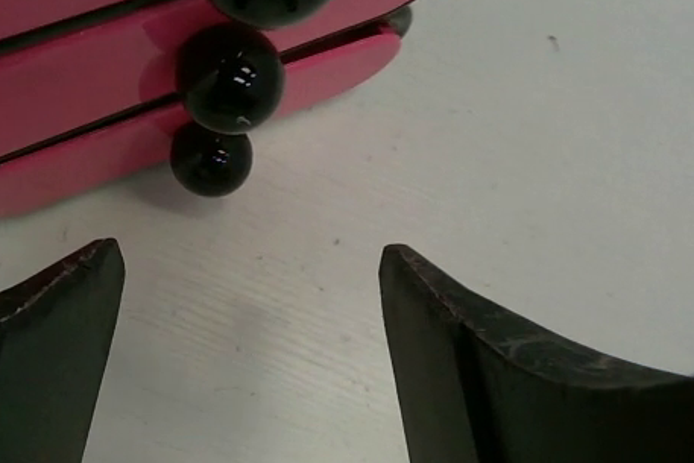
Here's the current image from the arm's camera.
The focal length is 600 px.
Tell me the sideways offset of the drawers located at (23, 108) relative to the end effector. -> I'd say 6 cm to the left.
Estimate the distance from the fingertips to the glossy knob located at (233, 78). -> Around 5 cm, I'd say.
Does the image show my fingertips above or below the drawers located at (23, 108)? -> The fingertips appear below the drawers located at (23, 108) in the image.
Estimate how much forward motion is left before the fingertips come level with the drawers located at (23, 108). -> Close to 3 cm.
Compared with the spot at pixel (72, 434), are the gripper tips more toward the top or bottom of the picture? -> The gripper tips are closer to the top edge than the spot at pixel (72, 434).
